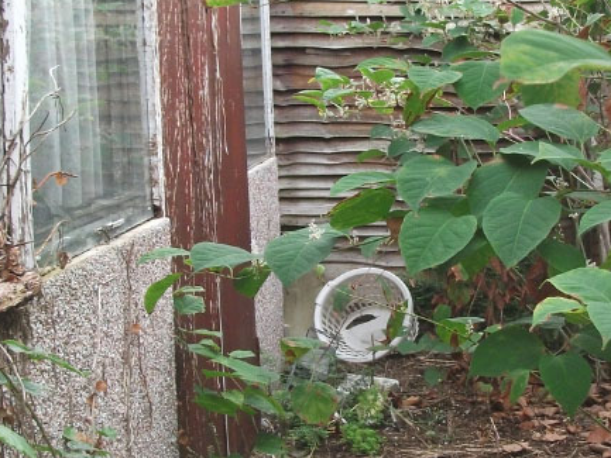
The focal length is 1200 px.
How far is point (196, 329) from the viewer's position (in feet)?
13.9

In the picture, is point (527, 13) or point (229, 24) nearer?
point (527, 13)

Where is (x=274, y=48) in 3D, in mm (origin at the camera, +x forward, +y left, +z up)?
(7794, 192, 1145)

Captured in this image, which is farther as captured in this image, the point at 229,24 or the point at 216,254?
the point at 229,24

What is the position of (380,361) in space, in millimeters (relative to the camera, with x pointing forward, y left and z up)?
(7039, -441, -781)

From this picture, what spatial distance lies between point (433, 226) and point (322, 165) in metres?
5.79

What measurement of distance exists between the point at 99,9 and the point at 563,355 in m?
1.57

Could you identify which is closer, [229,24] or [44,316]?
[44,316]

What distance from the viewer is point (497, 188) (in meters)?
2.23

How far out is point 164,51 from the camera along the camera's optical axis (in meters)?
4.00

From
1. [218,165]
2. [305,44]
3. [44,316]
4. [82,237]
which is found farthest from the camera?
[305,44]

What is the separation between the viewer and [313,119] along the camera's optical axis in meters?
7.84

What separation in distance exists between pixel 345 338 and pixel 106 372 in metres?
4.10

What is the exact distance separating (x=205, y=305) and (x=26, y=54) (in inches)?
75.9

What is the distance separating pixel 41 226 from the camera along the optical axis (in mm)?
2653

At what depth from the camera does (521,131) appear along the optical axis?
160 inches

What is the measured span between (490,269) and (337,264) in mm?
2283

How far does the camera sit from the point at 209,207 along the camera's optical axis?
471 cm

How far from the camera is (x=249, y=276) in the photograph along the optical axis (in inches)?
109

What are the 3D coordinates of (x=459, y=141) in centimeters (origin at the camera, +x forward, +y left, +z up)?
(253, -32, 18)

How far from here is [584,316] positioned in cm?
222

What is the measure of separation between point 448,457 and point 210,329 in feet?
4.59

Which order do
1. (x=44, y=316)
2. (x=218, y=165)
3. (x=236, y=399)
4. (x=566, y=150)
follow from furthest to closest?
(x=218, y=165) > (x=236, y=399) > (x=44, y=316) > (x=566, y=150)
